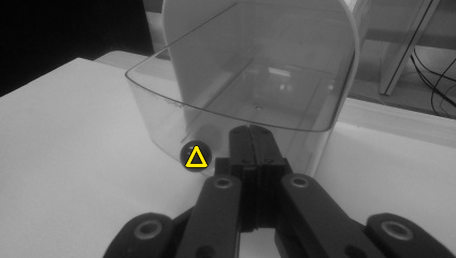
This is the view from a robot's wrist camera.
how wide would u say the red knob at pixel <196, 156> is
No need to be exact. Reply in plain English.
About 2 cm across.
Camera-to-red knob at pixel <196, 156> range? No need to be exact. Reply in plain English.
14 cm.
